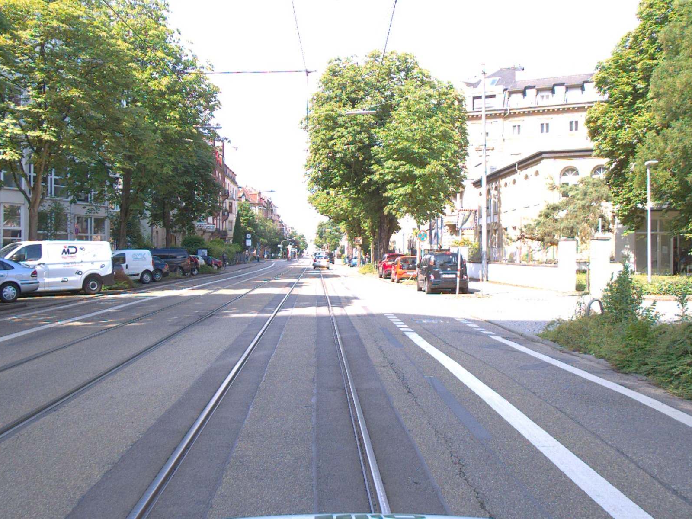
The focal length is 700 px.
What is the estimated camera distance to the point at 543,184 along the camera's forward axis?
42.1 m

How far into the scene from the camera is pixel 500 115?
75751 mm

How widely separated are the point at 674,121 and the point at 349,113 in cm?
2313

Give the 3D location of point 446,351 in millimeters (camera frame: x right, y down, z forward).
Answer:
(1620, 1410, 11251)

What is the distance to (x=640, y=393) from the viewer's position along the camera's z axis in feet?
26.6

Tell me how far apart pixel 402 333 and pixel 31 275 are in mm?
14575

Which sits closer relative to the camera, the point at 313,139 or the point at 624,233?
the point at 624,233

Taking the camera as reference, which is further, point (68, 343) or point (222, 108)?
point (222, 108)

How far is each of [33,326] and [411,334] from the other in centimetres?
778

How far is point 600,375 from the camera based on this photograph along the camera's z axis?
30.7 ft

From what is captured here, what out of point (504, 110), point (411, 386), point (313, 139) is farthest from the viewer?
point (504, 110)

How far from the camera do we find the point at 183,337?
12300 mm

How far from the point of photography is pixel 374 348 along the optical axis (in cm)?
1132

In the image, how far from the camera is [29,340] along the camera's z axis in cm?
1211

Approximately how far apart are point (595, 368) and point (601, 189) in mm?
31527

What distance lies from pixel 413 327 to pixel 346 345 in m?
3.56

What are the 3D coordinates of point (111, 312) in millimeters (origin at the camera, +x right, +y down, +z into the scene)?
(-6002, 1289, 17765)

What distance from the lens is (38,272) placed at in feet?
75.3

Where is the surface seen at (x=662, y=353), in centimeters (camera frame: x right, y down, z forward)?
(421, 119, 938)

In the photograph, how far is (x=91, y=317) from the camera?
645 inches

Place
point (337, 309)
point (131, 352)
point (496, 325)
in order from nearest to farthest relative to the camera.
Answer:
1. point (131, 352)
2. point (496, 325)
3. point (337, 309)

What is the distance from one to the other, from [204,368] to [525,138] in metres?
70.3
